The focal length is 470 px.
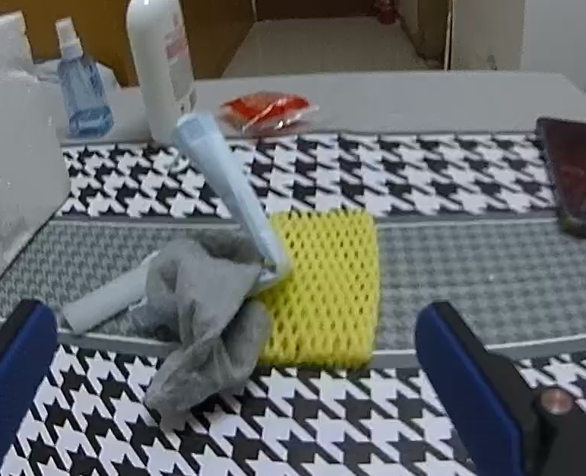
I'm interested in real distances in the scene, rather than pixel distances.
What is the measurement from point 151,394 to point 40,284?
0.14 meters

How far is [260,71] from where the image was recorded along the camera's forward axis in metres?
2.67

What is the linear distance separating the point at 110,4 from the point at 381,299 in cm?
143.6

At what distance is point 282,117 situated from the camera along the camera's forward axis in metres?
0.41

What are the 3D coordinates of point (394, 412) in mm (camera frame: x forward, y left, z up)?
(204, -48, -82)

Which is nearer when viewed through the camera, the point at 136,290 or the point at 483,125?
the point at 136,290

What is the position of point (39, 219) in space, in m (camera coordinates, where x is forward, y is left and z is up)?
(0.324, 0.196, 0.010)

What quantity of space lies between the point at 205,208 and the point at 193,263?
0.440 feet

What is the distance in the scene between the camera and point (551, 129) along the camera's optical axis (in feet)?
1.22

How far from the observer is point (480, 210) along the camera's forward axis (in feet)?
1.03

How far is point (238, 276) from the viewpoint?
0.671 ft

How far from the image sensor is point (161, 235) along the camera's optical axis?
317mm

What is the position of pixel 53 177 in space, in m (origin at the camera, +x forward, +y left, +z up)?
(0.338, 0.192, 0.045)

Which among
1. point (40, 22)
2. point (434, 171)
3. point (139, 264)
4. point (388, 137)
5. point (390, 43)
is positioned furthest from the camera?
point (390, 43)

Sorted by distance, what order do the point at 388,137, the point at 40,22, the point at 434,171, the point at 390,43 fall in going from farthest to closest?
the point at 390,43, the point at 40,22, the point at 388,137, the point at 434,171

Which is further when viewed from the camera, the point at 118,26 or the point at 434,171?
the point at 118,26

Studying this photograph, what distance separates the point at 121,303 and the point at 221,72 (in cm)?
261.2

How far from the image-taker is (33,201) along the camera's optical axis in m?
0.31

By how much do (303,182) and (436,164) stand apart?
0.361 ft

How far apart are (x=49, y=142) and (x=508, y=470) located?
363 millimetres

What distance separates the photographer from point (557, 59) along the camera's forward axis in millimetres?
1160

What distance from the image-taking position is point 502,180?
1.116 ft

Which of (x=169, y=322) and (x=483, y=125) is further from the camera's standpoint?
(x=483, y=125)
